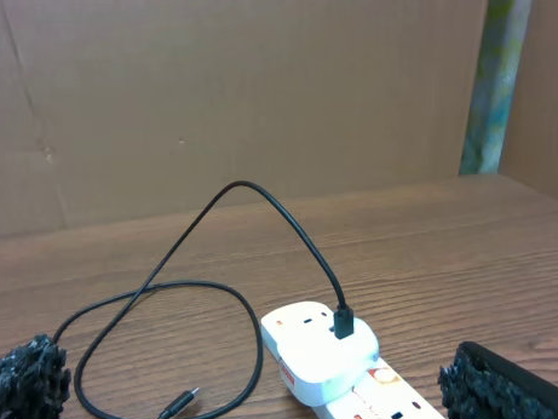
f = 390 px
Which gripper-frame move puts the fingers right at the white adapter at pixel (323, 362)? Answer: 4.0 cm to the right, 12.8 cm down, 12.8 cm forward
